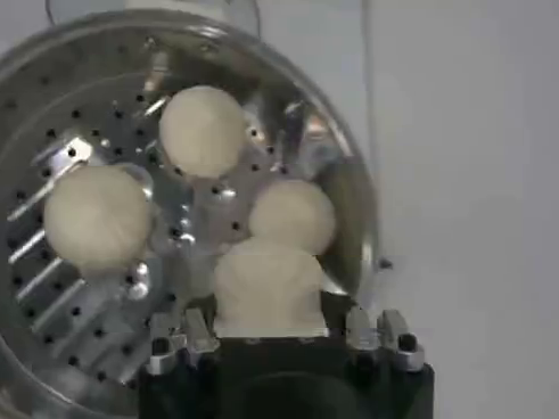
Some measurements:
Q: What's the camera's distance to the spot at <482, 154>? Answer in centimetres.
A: Around 55.0 centimetres
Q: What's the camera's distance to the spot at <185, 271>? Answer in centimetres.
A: Around 29.8 centimetres
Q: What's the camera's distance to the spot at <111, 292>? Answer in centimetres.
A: Around 27.4 centimetres
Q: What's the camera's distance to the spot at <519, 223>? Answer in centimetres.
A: Around 54.4 centimetres
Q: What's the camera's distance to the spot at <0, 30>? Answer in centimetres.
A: Around 42.3 centimetres
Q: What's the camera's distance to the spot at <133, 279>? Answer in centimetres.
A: Around 28.2 centimetres
